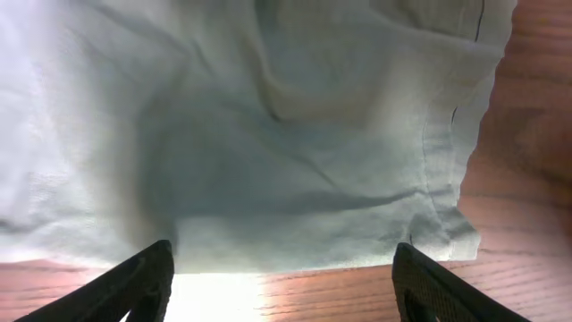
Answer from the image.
Of point x=491, y=254 and point x=328, y=165, nearest the camera position is point x=328, y=165.
The depth of point x=313, y=264 is 160 millimetres.
Out of point x=399, y=175 and point x=54, y=132, the one further from the camera is point x=399, y=175.
Seen from the camera, point x=400, y=98 lies at a depth of 155 millimetres.
The distance from the camera to point x=402, y=84 is 154 millimetres.
Point x=402, y=84 and point x=399, y=175 are 50 millimetres apart.
